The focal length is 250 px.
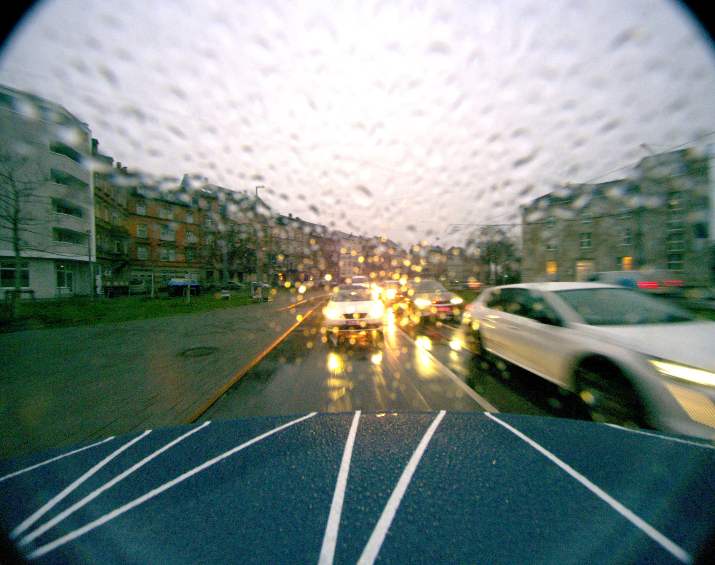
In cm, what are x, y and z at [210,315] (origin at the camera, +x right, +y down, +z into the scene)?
(-708, 142, 1197)

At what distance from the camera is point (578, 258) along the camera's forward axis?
1367 inches

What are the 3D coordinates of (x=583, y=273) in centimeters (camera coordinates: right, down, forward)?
(3107, -162, 3471)

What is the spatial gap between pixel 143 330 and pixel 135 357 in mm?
3580

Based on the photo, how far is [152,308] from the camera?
50.1 feet

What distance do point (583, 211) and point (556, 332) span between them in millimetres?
45181

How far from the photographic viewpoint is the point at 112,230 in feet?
108

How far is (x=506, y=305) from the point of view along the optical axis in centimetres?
422

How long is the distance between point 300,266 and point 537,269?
174 ft

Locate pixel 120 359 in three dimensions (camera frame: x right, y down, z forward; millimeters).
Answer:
(-5002, 1552, 5270)

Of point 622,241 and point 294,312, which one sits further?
point 622,241

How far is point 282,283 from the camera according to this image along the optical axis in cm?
6446

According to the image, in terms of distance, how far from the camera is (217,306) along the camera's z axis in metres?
15.3

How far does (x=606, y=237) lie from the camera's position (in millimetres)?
33058

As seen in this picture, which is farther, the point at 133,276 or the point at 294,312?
the point at 133,276

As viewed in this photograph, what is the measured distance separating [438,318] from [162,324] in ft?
33.5

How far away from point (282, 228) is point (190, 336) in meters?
60.5

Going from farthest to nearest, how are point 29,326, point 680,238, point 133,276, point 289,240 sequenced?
point 289,240
point 133,276
point 680,238
point 29,326

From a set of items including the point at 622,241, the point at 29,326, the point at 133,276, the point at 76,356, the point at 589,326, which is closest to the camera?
the point at 589,326

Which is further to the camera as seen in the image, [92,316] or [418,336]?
[92,316]

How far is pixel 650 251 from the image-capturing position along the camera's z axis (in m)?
29.8

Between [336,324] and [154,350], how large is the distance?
171 inches

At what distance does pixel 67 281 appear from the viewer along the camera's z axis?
86.3ft
